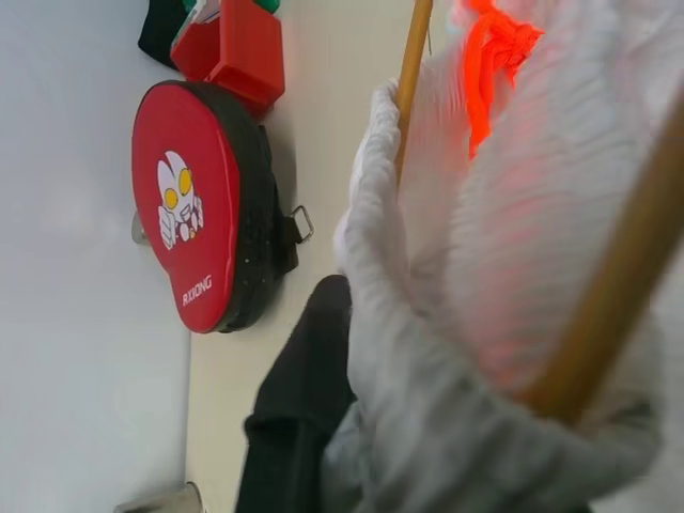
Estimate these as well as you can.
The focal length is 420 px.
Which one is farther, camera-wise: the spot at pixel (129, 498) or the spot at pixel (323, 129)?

the spot at pixel (129, 498)

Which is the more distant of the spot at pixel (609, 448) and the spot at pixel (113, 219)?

the spot at pixel (113, 219)

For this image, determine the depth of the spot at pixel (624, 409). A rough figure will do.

approximately 8 cm

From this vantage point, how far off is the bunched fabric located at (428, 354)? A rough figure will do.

approximately 7 cm

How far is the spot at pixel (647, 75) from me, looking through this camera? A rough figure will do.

approximately 16 cm

